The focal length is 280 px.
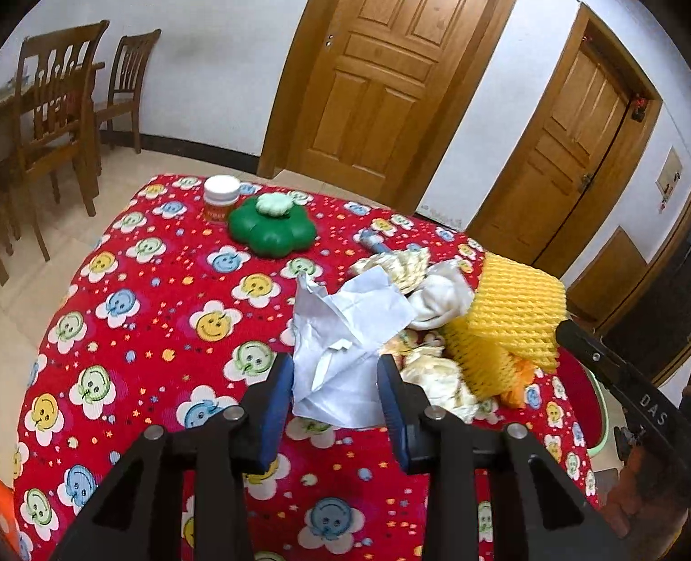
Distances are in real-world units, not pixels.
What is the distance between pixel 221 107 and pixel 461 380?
1762 millimetres

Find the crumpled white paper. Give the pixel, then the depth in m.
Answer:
(345, 334), 0.109 m

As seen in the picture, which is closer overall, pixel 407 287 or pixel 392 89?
pixel 407 287

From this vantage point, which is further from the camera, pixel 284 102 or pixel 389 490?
pixel 284 102

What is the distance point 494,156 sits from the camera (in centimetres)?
128.8

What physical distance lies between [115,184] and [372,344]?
1749 millimetres

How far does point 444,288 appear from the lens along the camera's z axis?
238 mm

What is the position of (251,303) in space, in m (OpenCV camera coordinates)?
(-0.077, 0.019, 0.219)

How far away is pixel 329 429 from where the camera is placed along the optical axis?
166 mm

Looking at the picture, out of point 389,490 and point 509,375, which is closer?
point 389,490

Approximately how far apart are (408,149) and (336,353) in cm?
170.2

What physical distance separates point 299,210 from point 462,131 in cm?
135.9

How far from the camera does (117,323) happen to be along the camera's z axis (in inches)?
6.16

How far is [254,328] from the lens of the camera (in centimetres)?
20.3

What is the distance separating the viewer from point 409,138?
149.5cm

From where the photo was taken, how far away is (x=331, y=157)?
165.0 cm

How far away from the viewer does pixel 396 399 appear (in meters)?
0.080

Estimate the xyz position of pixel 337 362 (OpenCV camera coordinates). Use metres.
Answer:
(-0.003, 0.031, 0.102)
